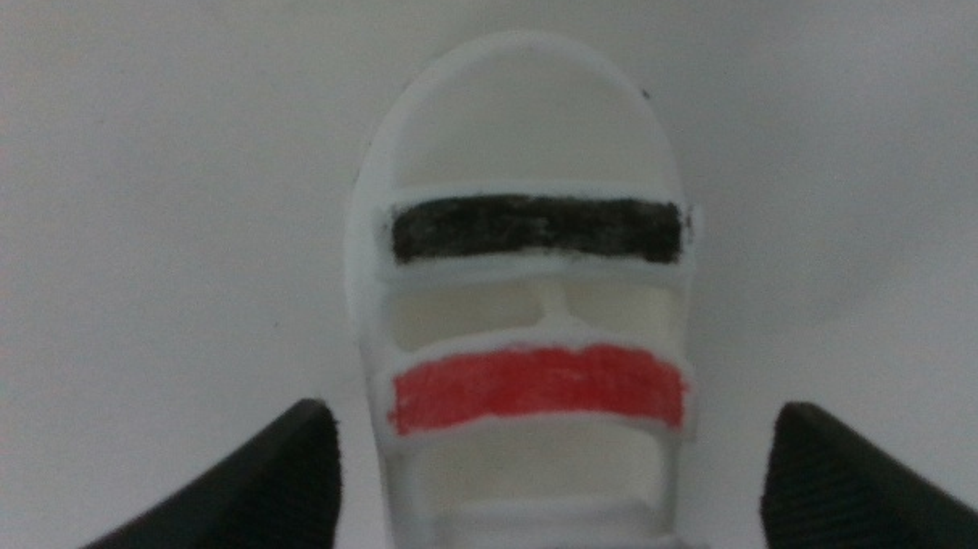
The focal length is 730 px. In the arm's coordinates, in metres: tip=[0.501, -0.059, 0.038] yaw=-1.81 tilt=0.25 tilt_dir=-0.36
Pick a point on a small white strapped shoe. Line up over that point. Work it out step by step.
Small white strapped shoe: pixel (524, 292)
Where the gripper would land: (556, 451)
Offset right in the picture ≈ -0.006 m
Offset up in the picture ≈ 0.028 m
Picture right, in the arm's axes = (cos(yaw), sin(yaw)) = (cos(-1.81), sin(-1.81)) = (-0.237, -0.972)
Picture up, in the arm's axes = (-sin(yaw), cos(yaw)) = (0.972, -0.237)
Move = offset right × picture right + offset up × picture up = -0.006 × (-0.237, -0.972) + 0.028 × (0.972, -0.237) = (0.029, -0.001) m
New position = tip + move = (0.501, -0.059) + (0.029, -0.001) = (0.530, -0.060) m
Length of the move = √(0.029² + (-0.001)²) = 0.029 m
Lined up to begin with (within 0.02 m)? 0.029 ≥ 0.02, so no
